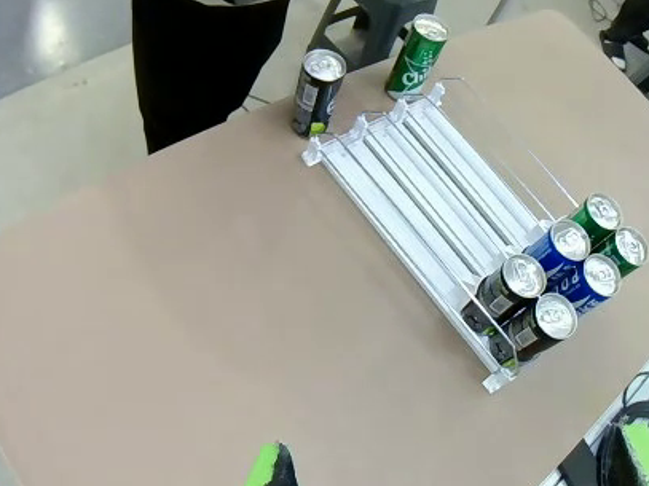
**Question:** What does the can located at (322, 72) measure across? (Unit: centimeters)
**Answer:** Roughly 4.7 cm.

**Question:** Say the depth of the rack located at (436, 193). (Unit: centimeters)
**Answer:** 76.3 cm from the camera.

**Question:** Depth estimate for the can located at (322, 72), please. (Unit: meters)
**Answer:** Estimated at 0.648 m.

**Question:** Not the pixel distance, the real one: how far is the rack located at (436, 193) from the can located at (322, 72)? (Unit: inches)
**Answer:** Roughly 8.7 in.

